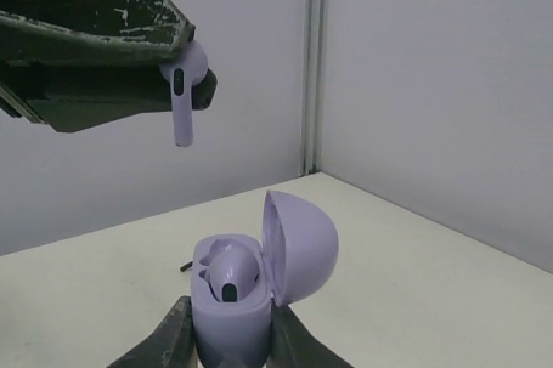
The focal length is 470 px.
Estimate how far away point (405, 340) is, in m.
0.479
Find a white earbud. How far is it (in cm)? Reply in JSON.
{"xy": [184, 73], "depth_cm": 14.2}
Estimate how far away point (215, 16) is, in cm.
75.1
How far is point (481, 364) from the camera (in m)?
0.445
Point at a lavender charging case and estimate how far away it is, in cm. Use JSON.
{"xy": [241, 276], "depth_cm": 11.8}
